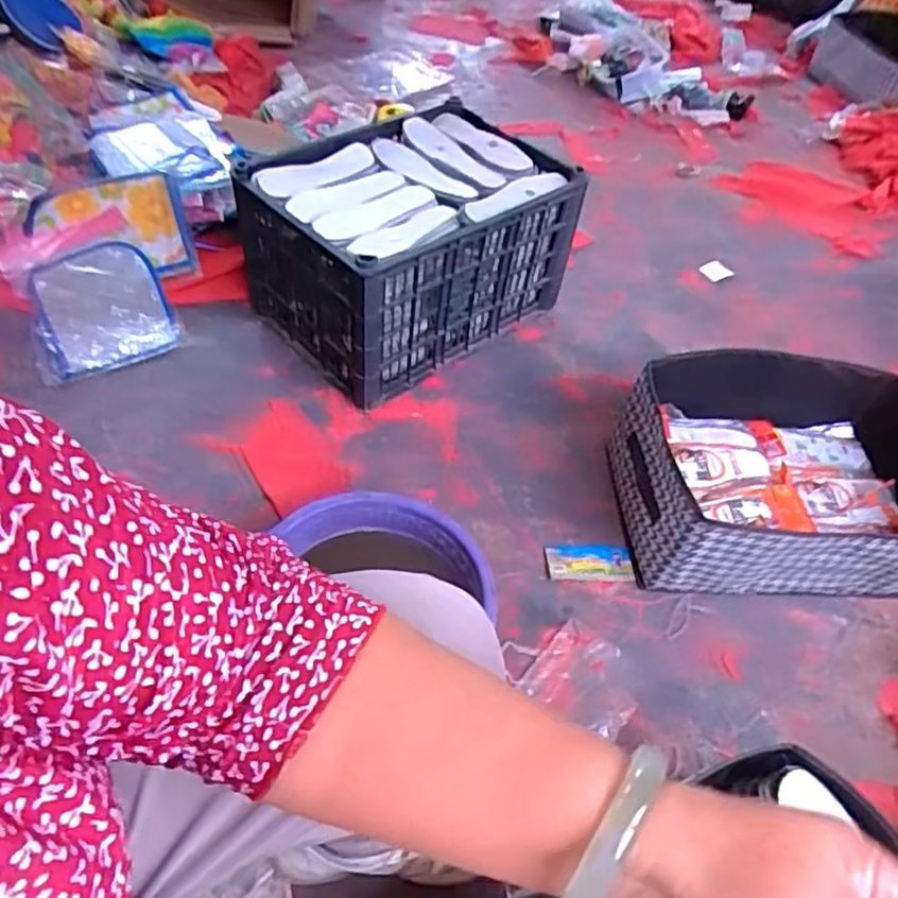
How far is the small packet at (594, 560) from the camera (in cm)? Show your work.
Edges: (545, 563), (632, 563)
Physical size: about 12.4 cm
Size in the image = 632 - 545 = 87 px
Focal length: about 690 px
Depth = focal length * physical size / size in the image = 690 * 12.4 / 87 = 98.3 cm
